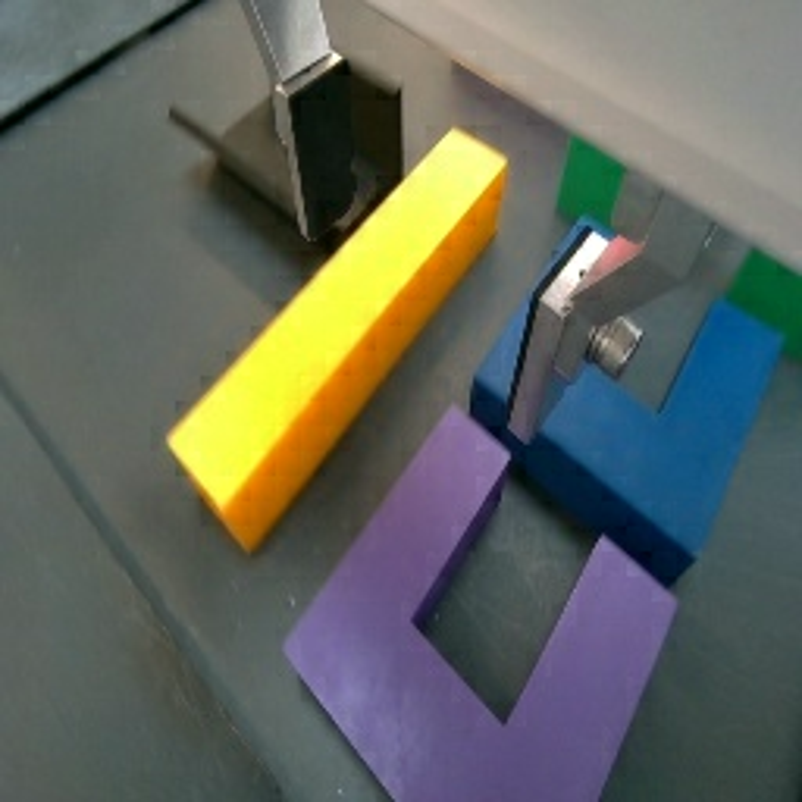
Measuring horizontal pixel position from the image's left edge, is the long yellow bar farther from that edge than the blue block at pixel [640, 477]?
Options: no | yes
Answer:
no
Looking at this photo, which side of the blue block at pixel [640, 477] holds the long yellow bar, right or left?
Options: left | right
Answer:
left
